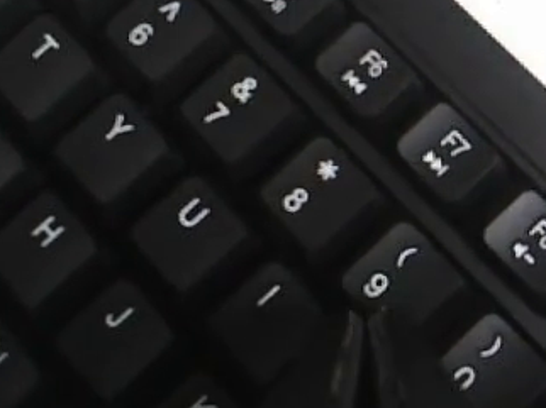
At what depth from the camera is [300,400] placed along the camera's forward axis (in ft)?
0.292

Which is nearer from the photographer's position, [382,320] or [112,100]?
[382,320]

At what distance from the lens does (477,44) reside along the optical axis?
0.438 feet

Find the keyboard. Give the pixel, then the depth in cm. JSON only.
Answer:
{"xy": [33, 63], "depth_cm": 14.3}

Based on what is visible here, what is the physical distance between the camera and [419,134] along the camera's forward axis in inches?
5.10

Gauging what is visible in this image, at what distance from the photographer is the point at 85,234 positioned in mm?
137

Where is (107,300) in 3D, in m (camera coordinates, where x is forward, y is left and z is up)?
(0.135, 0.026, -0.015)

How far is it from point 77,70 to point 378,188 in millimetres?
54

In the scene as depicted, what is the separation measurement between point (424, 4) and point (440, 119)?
2.1cm

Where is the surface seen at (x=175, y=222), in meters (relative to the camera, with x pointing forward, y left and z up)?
(0.135, 0.015, -0.003)

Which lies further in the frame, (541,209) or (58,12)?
(58,12)

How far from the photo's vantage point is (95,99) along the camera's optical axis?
0.467 feet

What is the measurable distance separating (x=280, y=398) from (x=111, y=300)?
0.172 ft

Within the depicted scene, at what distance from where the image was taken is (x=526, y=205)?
0.125m

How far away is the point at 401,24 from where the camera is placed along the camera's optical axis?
0.444 feet

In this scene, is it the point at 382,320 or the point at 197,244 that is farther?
the point at 197,244

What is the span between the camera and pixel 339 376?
0.095 metres
